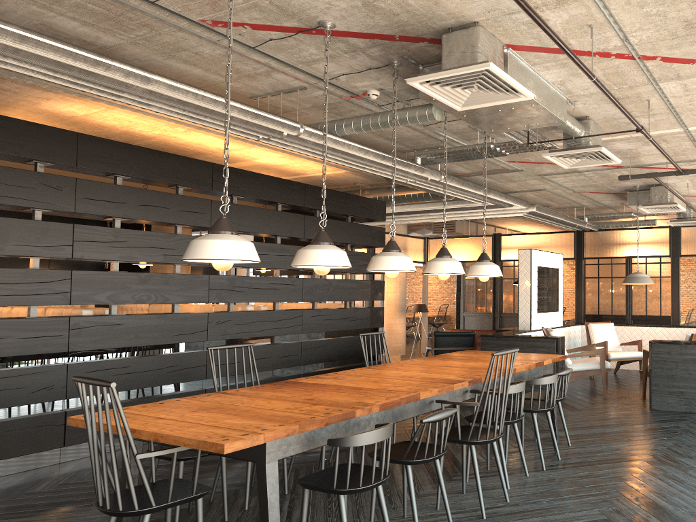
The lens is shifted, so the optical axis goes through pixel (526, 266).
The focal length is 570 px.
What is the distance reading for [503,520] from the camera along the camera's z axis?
11.4 feet

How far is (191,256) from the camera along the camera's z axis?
272 cm

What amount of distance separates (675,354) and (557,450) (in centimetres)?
255

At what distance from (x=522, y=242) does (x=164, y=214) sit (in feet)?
25.5

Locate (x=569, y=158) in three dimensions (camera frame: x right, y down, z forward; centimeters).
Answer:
(41, -106, 554)

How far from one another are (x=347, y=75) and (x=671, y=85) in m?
2.59

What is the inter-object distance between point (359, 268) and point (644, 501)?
5.26 meters

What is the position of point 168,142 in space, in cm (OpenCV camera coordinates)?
(-406, -141, 639)

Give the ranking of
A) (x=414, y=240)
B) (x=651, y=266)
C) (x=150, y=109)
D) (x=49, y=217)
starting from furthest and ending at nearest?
(x=414, y=240)
(x=651, y=266)
(x=49, y=217)
(x=150, y=109)

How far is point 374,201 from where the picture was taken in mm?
8055

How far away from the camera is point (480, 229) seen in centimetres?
1338

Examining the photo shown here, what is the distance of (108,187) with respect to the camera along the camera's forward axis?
4.95m

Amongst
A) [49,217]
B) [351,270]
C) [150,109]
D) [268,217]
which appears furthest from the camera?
[49,217]

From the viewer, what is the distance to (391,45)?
388 cm

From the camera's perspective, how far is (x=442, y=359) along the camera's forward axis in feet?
17.2

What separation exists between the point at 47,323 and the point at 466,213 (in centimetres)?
578

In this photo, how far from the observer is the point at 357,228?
775 centimetres

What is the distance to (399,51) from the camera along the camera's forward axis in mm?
3989

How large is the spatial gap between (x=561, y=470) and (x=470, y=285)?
32.5 ft

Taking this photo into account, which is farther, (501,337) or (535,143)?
(501,337)

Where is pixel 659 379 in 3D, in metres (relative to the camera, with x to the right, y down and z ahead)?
(1.60, 1.36, 6.82)

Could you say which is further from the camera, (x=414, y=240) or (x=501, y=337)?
(x=414, y=240)

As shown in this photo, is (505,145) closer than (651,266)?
Yes
